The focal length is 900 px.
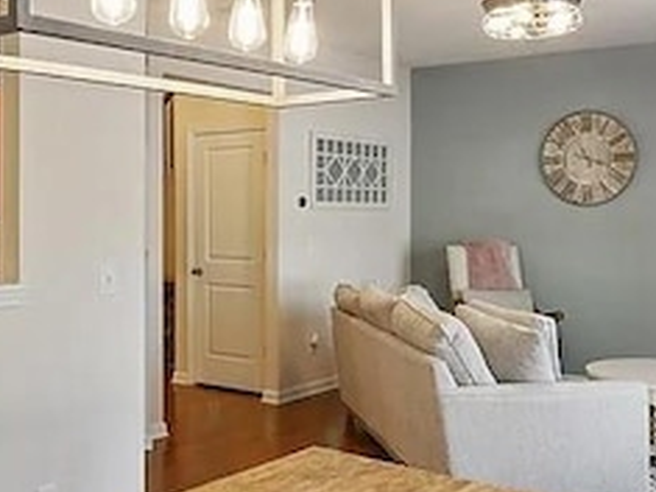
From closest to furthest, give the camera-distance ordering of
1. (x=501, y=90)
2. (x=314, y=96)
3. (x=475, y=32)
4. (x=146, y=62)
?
(x=314, y=96) < (x=146, y=62) < (x=475, y=32) < (x=501, y=90)

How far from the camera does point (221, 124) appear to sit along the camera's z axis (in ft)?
21.8

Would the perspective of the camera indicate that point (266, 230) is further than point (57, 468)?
Yes

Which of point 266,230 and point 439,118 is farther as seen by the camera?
point 439,118

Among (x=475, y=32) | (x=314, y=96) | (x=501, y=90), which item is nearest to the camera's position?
(x=314, y=96)

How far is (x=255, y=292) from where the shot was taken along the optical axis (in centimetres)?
646

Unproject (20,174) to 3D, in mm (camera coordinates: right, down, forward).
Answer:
(-1007, -233, 2873)

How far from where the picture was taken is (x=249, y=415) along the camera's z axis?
5.88 meters

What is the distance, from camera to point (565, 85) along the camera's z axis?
695cm

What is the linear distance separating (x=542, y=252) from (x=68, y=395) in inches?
189

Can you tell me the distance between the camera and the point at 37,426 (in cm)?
297

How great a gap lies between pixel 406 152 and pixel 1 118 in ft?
16.5

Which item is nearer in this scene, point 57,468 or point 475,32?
point 57,468

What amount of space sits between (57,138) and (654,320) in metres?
5.00

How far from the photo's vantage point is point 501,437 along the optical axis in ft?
12.7

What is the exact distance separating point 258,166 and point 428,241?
188 cm

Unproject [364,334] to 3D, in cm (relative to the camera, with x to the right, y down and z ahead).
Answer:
(17, 45, 473)

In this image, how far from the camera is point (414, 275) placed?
7731 mm

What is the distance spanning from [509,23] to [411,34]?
2.19 m

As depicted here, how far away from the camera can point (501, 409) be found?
3867 millimetres

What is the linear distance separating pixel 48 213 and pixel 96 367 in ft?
1.92

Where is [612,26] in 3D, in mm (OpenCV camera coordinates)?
(1830, -1429, 6039)

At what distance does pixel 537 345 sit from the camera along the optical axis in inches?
160
